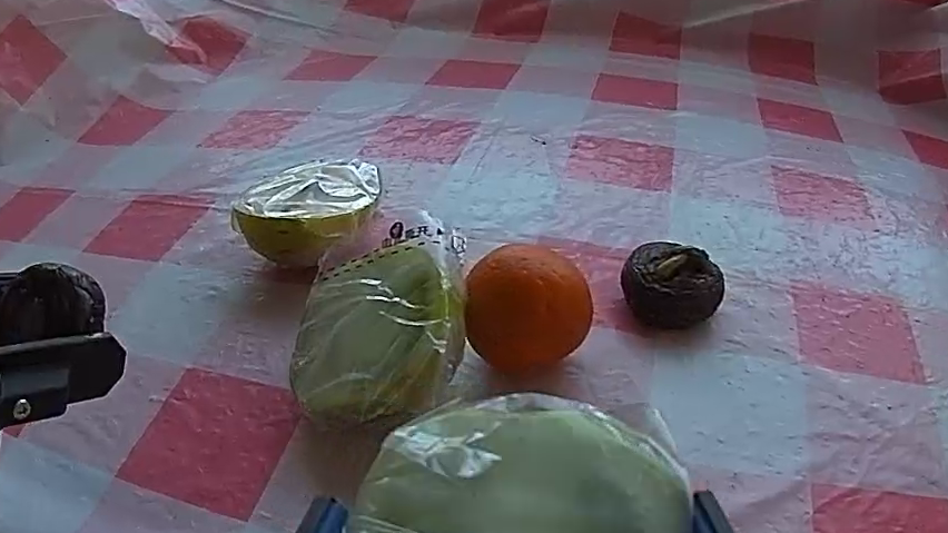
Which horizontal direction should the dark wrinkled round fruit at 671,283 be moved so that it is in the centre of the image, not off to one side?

Left.

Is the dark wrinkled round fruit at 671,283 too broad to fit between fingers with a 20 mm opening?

Yes.

